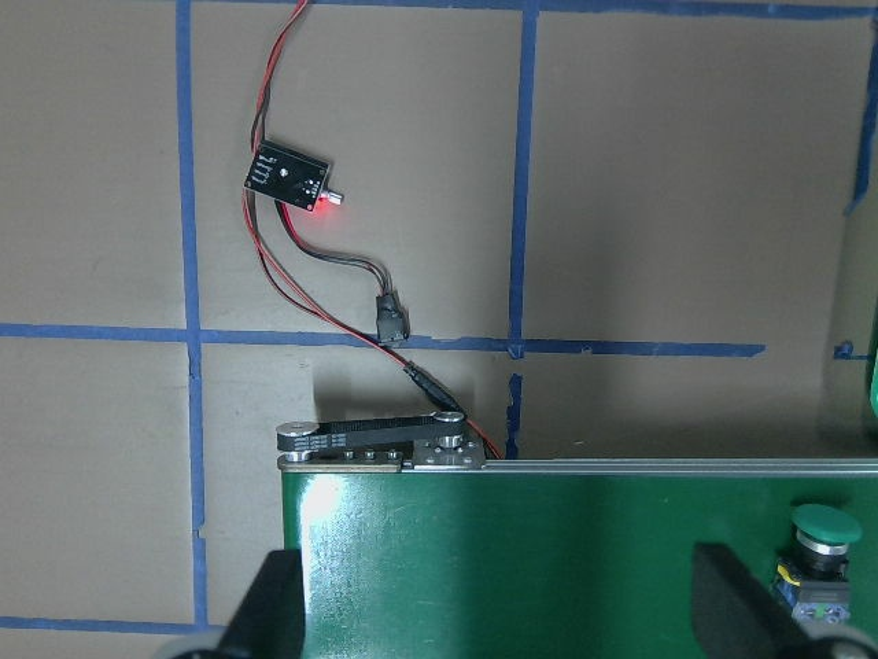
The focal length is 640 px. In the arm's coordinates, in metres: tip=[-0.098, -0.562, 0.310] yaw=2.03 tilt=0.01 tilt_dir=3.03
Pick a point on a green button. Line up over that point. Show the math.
Green button: pixel (827, 525)
Spot straight below the gripper: (460, 363)
Error right in the picture ≈ 0.236 m
Error up in the picture ≈ -0.100 m
Picture right, in the arm's axes = (cos(yaw), sin(yaw)) = (cos(2.03), sin(2.03)) = (-0.443, 0.896)
Picture up, in the arm's axes = (-sin(yaw), cos(yaw)) = (-0.896, -0.443)
Move = error right * picture right + error up * picture up = 0.236 * (-0.443, 0.896) + (-0.100) * (-0.896, -0.443) = (-0.015, 0.256) m
Target = tip + move = (-0.098, -0.562) + (-0.015, 0.256) = (-0.113, -0.306) m
Length of the move = sqrt((-0.015)^2 + 0.256^2) = 0.256 m
Already lined up (within 0.02 m)? 0.256 >= 0.02, so no
